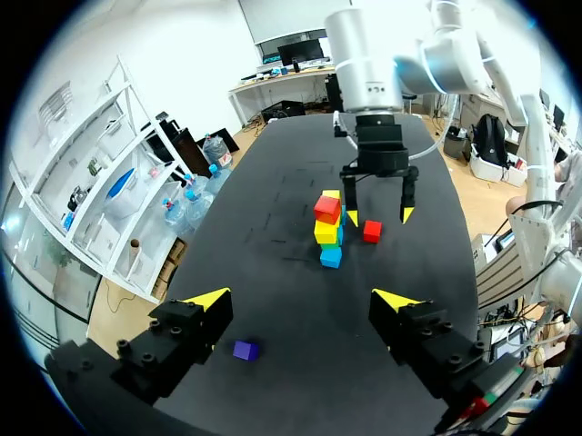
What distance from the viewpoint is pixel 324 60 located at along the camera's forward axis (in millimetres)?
2010

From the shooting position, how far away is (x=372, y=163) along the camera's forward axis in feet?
0.751

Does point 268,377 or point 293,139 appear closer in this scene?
point 268,377

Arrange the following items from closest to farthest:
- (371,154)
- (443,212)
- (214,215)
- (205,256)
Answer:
(371,154) < (443,212) < (205,256) < (214,215)

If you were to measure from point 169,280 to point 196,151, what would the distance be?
52.01 inches

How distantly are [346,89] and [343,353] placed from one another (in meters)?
0.400

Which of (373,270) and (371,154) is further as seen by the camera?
(373,270)

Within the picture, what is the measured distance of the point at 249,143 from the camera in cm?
237.8

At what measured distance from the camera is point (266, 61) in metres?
2.403

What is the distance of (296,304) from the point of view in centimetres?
31.5

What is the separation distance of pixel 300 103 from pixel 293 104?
0.149 m

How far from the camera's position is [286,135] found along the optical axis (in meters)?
0.692

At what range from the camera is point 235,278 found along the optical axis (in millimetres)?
372

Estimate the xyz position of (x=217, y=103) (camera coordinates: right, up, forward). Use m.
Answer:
(-1.200, 1.743, 2.224)

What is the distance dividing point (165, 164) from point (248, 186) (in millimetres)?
1452

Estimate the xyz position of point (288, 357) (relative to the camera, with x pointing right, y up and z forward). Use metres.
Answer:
(-0.018, -0.225, 0.259)

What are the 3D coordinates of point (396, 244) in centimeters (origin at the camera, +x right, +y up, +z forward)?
(18.5, -4.4, 33.4)

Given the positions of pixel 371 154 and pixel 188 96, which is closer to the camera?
pixel 371 154

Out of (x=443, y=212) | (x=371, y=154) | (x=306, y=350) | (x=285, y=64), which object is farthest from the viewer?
(x=285, y=64)

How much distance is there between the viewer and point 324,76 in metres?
2.343

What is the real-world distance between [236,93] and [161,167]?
6.428 feet

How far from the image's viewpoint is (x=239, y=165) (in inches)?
24.99

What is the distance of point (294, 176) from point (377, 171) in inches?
12.64
